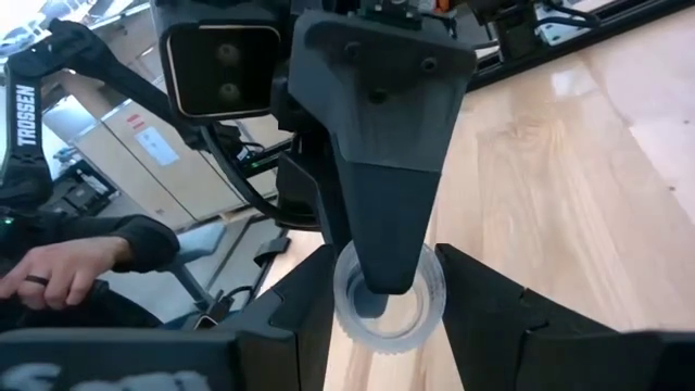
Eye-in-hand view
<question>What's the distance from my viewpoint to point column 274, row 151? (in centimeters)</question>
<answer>78</answer>
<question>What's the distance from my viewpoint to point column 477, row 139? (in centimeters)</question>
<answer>45</answer>
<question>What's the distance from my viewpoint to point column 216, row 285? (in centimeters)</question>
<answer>215</answer>
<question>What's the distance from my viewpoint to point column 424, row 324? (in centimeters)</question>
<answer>10</answer>
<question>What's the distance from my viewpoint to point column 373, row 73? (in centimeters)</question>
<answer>10</answer>
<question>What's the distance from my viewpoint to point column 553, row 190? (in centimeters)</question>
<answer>32</answer>
